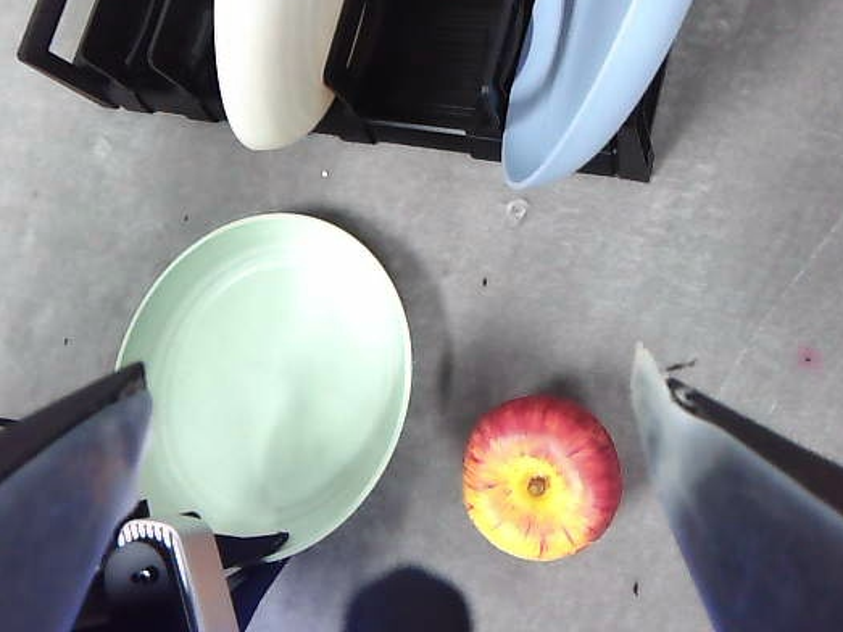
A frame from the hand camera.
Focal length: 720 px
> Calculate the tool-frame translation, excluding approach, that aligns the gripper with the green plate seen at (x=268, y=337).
left 3.1 in, then down 5.7 in
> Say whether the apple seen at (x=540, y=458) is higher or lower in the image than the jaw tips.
lower
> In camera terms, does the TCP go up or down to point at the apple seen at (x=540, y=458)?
down
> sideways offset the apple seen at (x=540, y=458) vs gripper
right 2.4 in
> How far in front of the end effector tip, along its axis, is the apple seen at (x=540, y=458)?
5.6 in
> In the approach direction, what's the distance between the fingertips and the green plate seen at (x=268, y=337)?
11.1 in
